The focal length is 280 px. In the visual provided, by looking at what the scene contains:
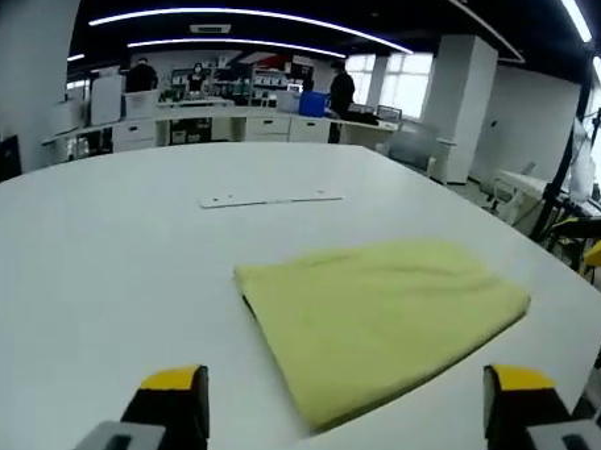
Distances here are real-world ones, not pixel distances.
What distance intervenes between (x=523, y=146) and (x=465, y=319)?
16.442ft

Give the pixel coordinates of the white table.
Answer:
[67, 286]

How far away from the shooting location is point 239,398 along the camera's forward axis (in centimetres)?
18.5

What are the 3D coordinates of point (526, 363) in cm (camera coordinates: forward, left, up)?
(20.8, -25.4, -15.6)

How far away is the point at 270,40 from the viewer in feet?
18.556

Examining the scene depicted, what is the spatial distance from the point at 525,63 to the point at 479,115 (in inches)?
61.59

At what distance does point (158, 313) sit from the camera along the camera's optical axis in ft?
0.835

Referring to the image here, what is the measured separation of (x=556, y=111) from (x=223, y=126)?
5681 millimetres

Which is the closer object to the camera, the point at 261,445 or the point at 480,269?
the point at 261,445

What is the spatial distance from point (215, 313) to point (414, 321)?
0.215 metres

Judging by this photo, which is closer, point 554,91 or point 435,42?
point 554,91

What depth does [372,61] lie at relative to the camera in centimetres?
597.9

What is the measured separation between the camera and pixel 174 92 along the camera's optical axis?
4.305 metres

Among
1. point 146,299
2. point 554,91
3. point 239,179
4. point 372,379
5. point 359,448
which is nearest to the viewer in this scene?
point 359,448

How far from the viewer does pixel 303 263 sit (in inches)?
13.87

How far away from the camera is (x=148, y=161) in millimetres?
751

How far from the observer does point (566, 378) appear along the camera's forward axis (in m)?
0.176

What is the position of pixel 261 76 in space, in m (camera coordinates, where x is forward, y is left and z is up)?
(5.544, 0.964, 3.297)
